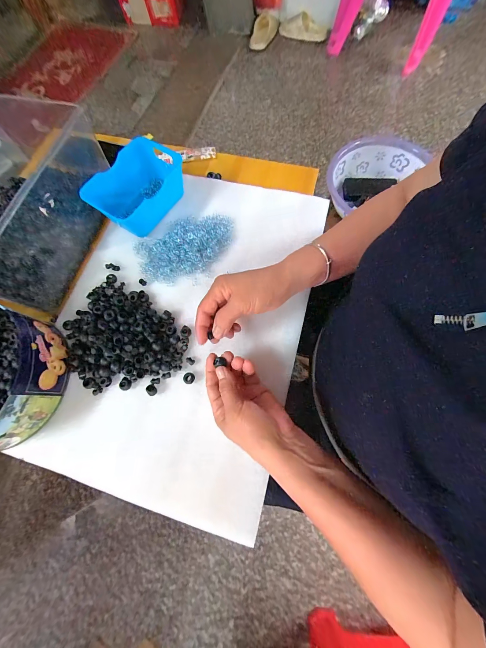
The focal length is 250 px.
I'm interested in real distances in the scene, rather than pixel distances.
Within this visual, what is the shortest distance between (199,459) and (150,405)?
100 mm

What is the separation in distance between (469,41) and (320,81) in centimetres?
86.9

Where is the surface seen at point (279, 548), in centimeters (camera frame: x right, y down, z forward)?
(10.2, 61.6, 72.2)

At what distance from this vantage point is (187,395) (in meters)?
0.365

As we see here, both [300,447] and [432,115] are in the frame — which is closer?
[300,447]

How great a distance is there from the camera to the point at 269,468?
272mm

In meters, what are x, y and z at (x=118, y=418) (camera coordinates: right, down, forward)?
(-0.171, 0.129, 0.360)

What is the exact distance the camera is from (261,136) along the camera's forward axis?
41.17 inches

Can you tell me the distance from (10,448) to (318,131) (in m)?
1.412

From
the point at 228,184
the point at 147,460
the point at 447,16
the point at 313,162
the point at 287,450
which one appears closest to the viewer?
the point at 287,450

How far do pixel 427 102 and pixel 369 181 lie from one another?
0.861 m

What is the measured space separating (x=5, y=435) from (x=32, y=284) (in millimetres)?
205

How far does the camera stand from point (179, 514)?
0.999ft

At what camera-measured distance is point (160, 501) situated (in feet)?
1.022

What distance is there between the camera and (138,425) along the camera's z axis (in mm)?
356

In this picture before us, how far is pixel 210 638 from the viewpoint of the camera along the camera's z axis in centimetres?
68.8

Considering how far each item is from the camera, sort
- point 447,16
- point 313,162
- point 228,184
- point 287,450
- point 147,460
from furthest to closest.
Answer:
point 447,16, point 313,162, point 228,184, point 147,460, point 287,450

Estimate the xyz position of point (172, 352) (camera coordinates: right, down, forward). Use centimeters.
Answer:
(-10.0, 4.0, 37.0)

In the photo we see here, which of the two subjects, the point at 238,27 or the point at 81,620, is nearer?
the point at 81,620

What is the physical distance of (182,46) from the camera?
1019 millimetres

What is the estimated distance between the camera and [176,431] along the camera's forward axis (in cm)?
35.2

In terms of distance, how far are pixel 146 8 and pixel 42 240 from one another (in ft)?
5.411
